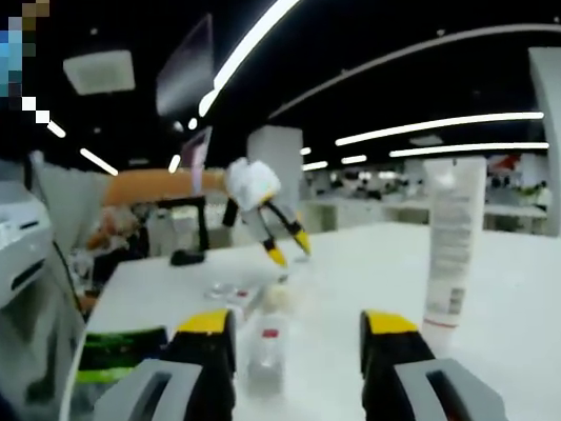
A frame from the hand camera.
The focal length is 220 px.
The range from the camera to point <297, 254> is 59.4 centimetres.
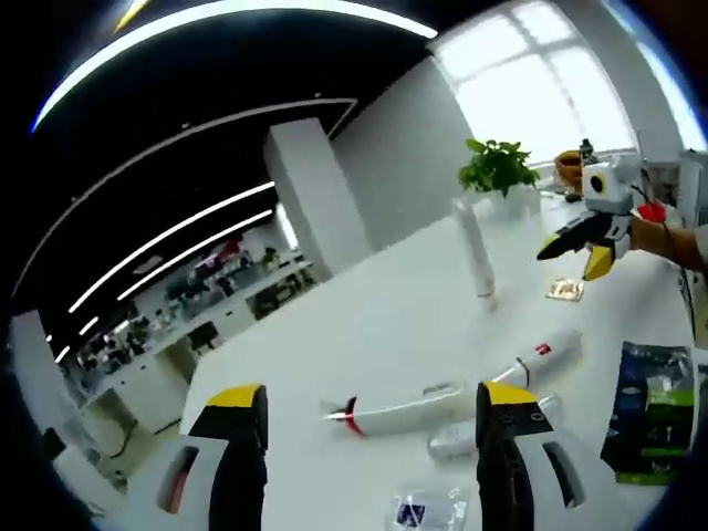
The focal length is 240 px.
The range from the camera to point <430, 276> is 61.1 centimetres.
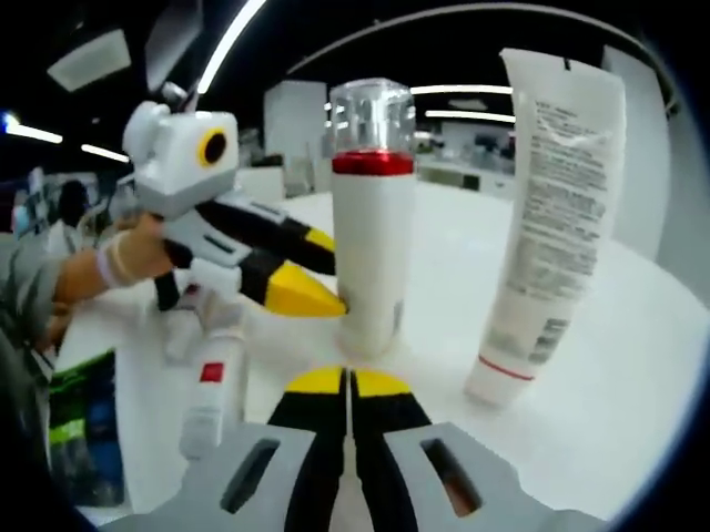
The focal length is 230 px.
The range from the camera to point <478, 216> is 47.6 centimetres.
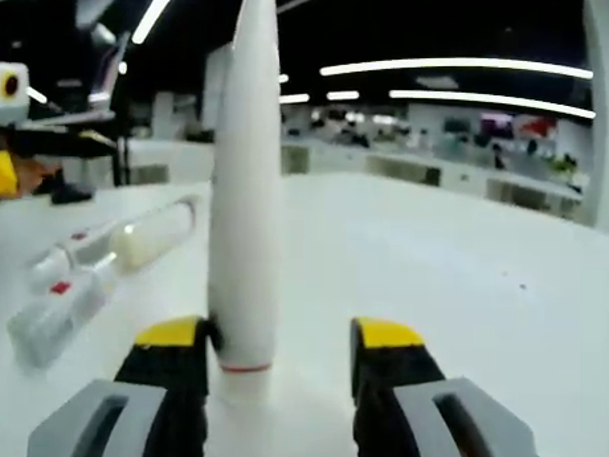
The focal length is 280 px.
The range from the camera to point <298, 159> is 341.7 centimetres.
